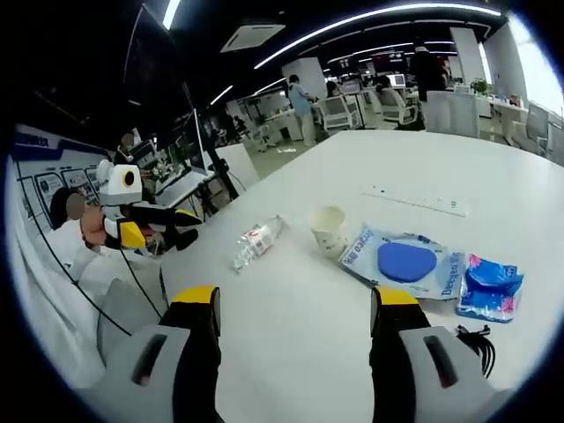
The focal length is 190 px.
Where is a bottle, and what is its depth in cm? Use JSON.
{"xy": [257, 240], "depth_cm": 38.8}
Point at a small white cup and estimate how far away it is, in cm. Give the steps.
Location: (328, 220)
Edge pixels: (327, 206), (330, 257)
Apparent span = √((330 - 327)² + (257 - 206)²) = 51 px
True span ≈ 9.5 cm
Depth = focal length × true span / apparent span = 190 × 9.5 / 51 = 35.4 cm
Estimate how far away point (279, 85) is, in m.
4.74
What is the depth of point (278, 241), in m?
0.43
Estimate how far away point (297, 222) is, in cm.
47.1
